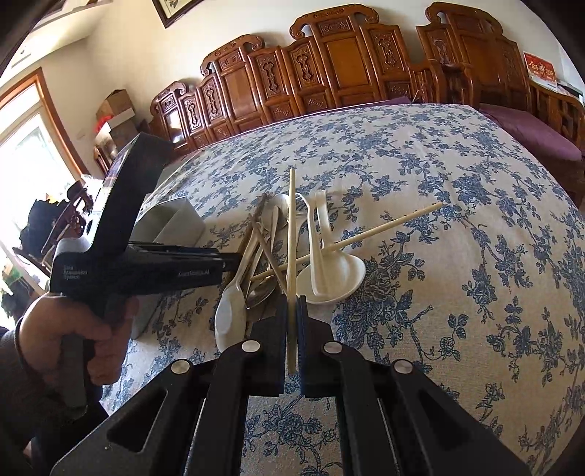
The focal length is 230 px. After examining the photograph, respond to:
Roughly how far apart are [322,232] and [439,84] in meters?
0.69

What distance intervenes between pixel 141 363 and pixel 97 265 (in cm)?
15.6

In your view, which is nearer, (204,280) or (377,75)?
(204,280)

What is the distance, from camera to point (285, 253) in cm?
22.6

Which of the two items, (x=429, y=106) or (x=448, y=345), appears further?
(x=429, y=106)

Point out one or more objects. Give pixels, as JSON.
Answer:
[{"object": "cream chopstick", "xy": [291, 234]}, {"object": "purple cushion", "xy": [527, 132]}]

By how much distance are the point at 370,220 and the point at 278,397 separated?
181mm

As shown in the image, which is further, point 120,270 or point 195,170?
point 195,170

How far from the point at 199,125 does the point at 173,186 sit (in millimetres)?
1193

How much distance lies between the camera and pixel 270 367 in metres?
0.07

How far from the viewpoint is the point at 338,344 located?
81 mm

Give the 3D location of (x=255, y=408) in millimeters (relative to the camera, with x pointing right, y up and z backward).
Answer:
(-25, -112, -127)

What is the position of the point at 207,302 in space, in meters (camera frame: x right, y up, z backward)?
(-0.086, -0.056, -0.215)

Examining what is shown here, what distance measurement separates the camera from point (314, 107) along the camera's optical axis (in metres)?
1.12

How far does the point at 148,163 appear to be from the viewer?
0.11 m

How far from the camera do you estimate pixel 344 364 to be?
0.07 meters

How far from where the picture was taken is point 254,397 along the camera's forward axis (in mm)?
133

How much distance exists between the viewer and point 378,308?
0.15m
